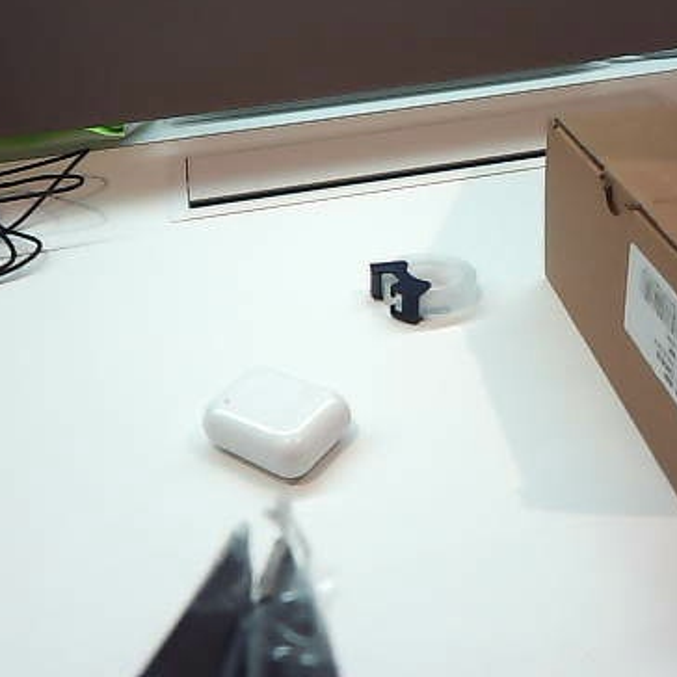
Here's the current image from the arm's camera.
the small white oval case grasp width: 2.0 inches
camera depth of the small white oval case: 13.1 inches
